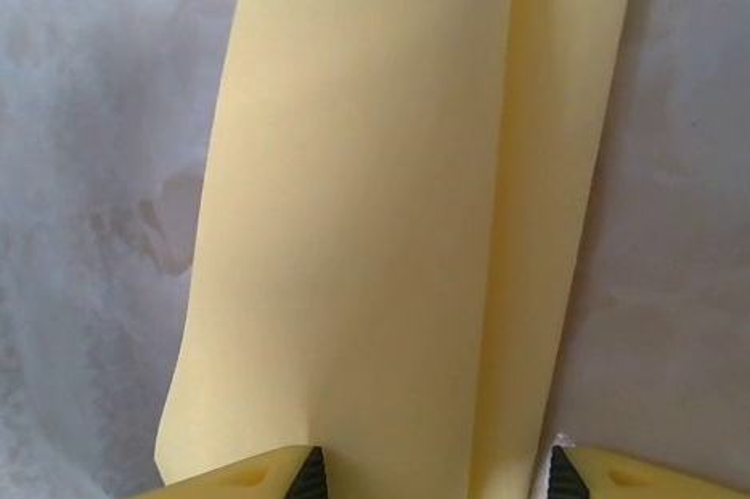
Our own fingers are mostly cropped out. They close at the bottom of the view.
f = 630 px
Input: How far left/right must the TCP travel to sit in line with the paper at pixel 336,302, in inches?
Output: left 0.6 inches
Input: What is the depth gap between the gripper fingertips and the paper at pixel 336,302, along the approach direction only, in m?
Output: 0.017 meters
